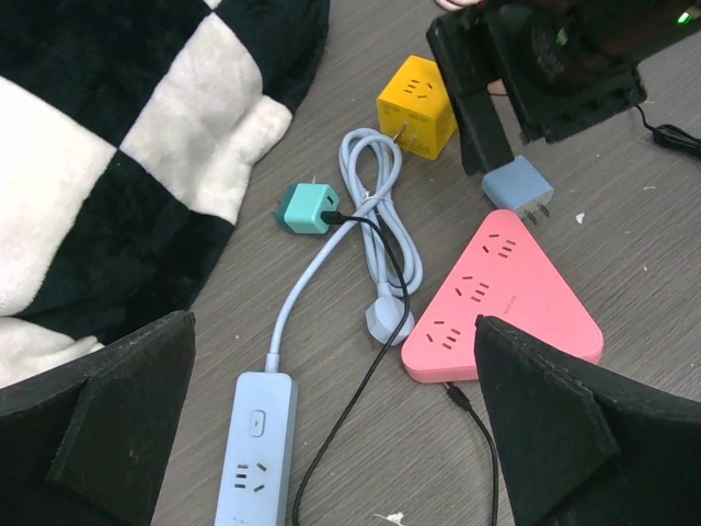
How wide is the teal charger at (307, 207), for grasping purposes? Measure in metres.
about 0.051 m
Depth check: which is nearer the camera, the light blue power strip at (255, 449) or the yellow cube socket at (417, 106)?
the light blue power strip
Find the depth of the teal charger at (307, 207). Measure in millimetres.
about 409 mm
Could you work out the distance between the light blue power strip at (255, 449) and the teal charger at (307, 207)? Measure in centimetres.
about 19.8 cm
